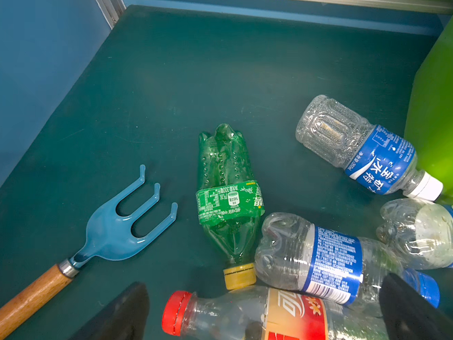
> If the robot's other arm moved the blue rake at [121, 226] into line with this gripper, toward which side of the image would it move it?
right
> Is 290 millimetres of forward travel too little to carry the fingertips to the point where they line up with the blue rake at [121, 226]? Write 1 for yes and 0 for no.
0
